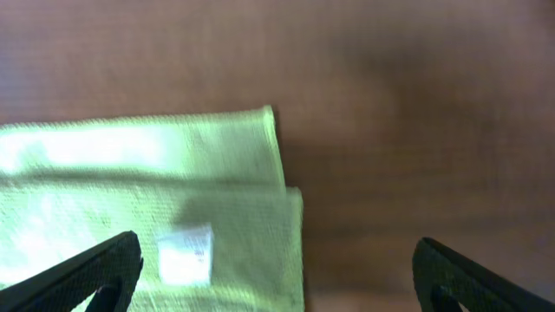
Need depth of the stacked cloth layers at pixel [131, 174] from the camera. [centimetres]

14.8 cm.

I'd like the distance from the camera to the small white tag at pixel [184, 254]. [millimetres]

135 mm.

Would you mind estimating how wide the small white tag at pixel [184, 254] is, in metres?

0.026 m.

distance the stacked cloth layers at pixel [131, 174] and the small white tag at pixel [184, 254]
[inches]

2.0 in.

